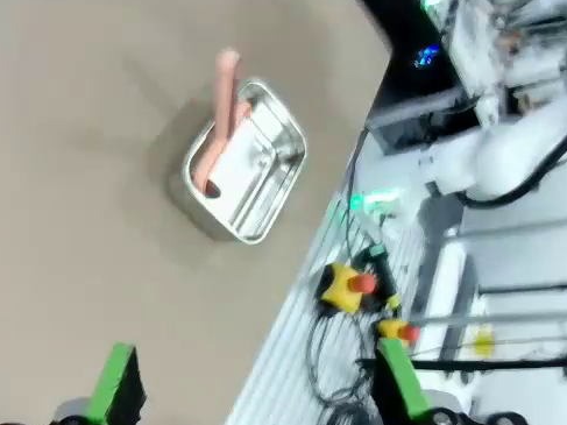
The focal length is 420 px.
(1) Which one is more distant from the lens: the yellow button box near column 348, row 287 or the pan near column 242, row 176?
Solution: The yellow button box.
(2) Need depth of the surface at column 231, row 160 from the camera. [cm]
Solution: Approximately 52.5 centimetres.
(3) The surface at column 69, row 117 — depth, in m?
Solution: Approximately 0.377 metres.
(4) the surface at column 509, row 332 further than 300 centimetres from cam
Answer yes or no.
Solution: No.
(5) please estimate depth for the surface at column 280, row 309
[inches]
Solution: Approximately 21.6 inches.
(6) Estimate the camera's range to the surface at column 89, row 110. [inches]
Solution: Approximately 15.6 inches.
